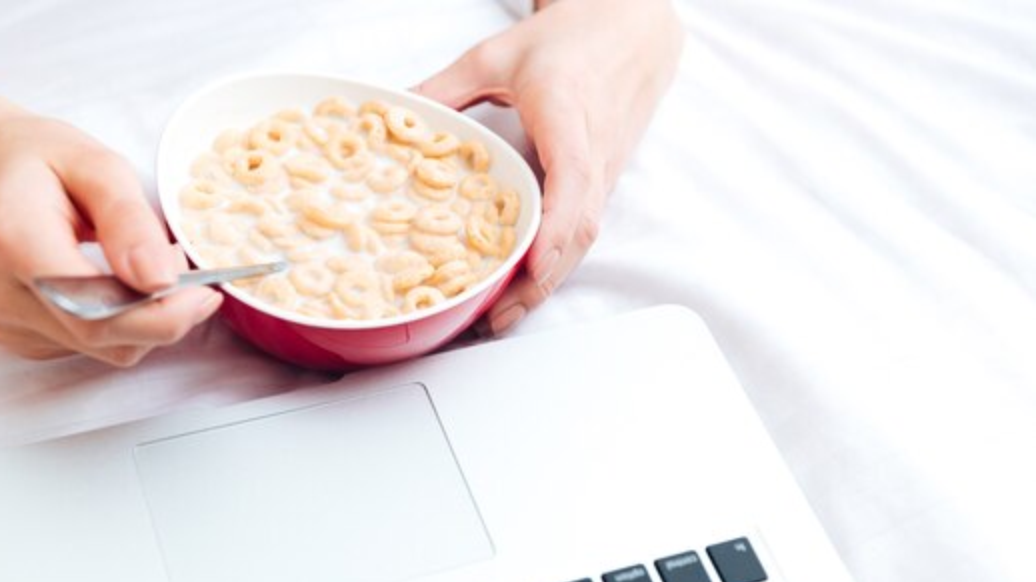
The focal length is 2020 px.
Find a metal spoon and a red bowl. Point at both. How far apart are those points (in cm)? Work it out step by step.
Metal spoon: at (125, 297), depth ~ 68.7 cm
Red bowl: at (327, 331), depth ~ 72.2 cm
Gap in the image plane ~ 6.8 cm
Depth gap = 72.2 - 68.7 = 3.5 cm
Total distance = sqrt(gap in the image plane**2 + depth gap**2) = sqrt(6.8**2 + 3.5**2) = 7.6 cm
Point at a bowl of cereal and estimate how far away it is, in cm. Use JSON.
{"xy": [347, 215], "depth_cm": 77.2}
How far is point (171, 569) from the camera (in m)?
0.71
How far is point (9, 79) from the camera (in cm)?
91.2
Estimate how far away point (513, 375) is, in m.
0.77
